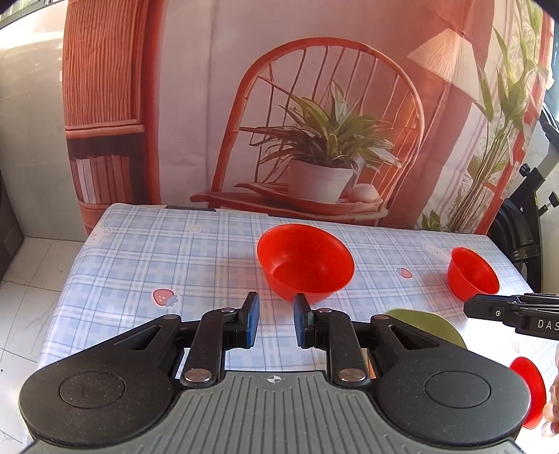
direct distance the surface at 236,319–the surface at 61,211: 1.170 m
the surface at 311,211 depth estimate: 0.568 m
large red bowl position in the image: 306,267
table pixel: 146,265
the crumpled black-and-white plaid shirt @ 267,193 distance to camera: not found
